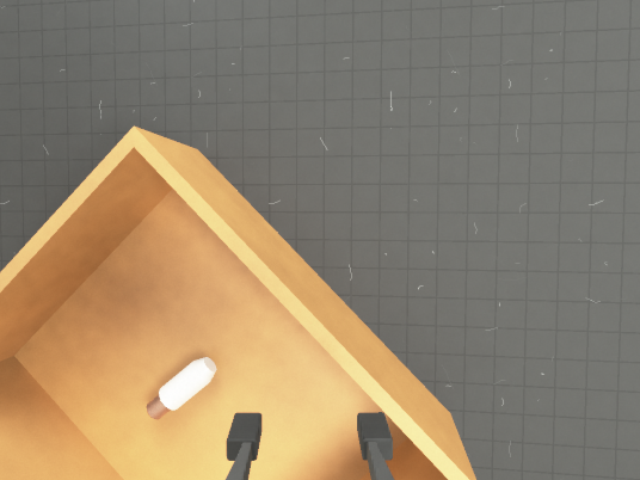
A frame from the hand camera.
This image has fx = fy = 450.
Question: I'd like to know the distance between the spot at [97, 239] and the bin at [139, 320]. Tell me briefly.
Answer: The Euclidean distance from the spot at [97, 239] to the bin at [139, 320] measures 2.3 in.

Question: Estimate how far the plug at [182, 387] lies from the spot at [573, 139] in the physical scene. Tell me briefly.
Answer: The real-world distance between the spot at [573, 139] and the plug at [182, 387] is approximately 9.9 in.

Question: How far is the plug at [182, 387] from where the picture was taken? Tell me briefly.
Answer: The camera is separated from the plug at [182, 387] by 10.0 in.

